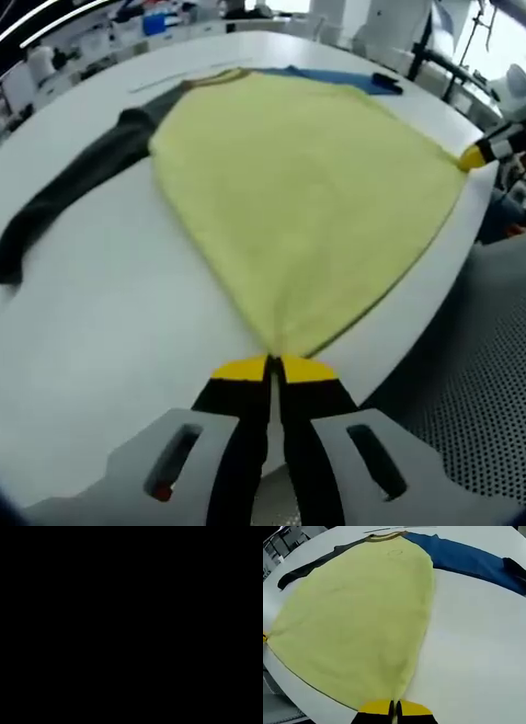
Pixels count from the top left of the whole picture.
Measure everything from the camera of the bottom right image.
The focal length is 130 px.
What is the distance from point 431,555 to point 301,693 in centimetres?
32.1

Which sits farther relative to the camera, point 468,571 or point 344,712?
point 468,571

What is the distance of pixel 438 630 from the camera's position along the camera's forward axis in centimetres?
14.8

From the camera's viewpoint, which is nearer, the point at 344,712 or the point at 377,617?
the point at 344,712

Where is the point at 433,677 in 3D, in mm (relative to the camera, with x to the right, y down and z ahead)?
(39, 51, 120)

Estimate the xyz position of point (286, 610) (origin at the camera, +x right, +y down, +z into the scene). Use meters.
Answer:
(-0.278, -0.046, 0.266)

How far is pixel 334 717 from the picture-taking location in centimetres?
11.5

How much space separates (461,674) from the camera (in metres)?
0.115

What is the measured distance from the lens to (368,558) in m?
0.281

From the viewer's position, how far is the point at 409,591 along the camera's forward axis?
0.624 feet

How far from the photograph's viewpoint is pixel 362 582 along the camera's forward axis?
230 millimetres

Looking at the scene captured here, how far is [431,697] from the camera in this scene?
0.110m

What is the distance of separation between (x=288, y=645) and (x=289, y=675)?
6.1 centimetres

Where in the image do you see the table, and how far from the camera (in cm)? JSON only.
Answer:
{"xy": [502, 658], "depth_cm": 11.0}

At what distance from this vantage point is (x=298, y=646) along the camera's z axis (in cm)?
18.4

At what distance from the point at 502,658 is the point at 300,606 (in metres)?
0.367

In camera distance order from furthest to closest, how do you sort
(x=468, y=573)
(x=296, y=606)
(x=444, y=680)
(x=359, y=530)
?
(x=359, y=530), (x=296, y=606), (x=468, y=573), (x=444, y=680)

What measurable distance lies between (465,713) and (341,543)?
64.0 cm
